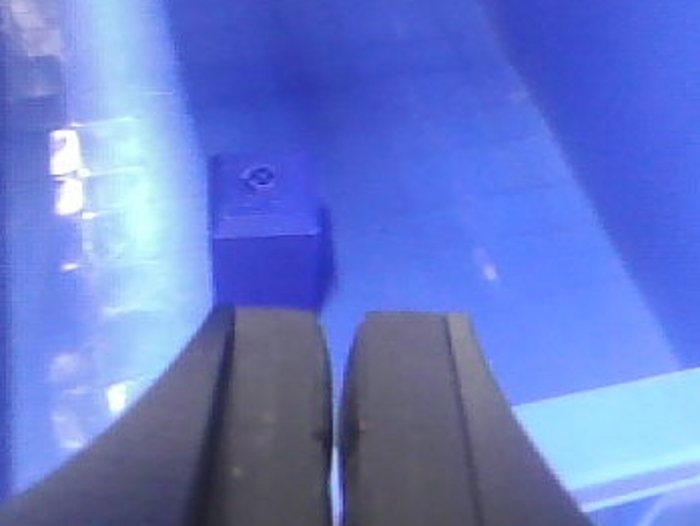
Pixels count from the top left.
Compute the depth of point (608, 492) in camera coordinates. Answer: From the viewpoint of this photo, point (608, 492) is 0.252m away.
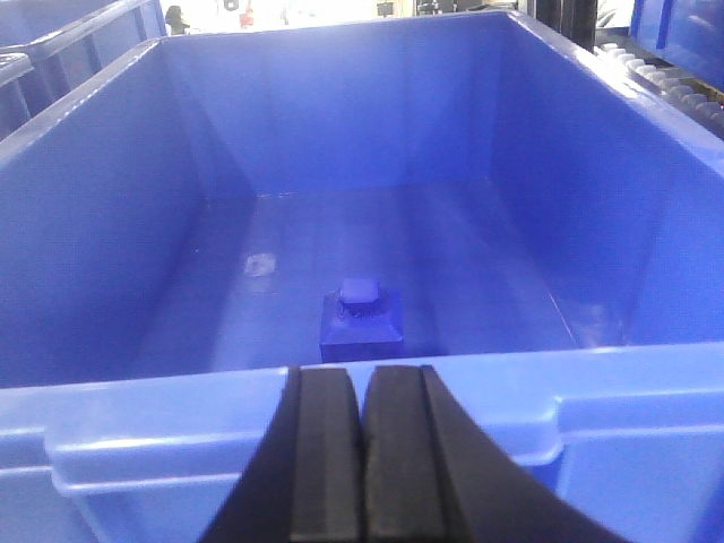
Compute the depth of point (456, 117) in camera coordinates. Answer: From the viewpoint of this photo, point (456, 117) is 0.563m away.
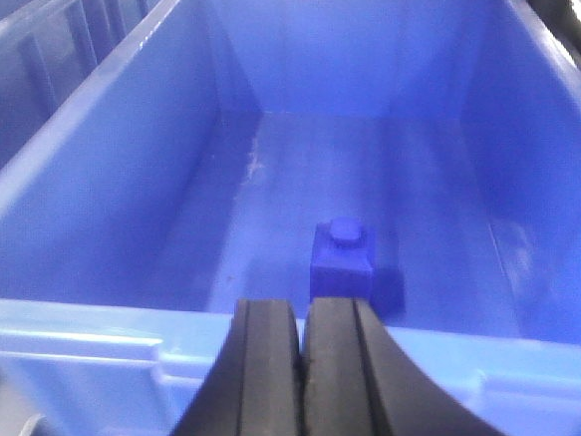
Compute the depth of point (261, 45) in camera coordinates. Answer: From the viewpoint of this photo, point (261, 45) is 0.577m away.
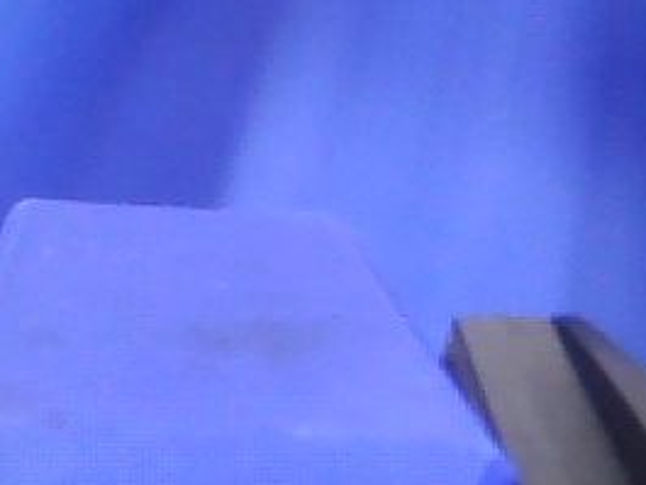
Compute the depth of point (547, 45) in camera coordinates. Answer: From the viewpoint of this photo, point (547, 45) is 0.498m away.
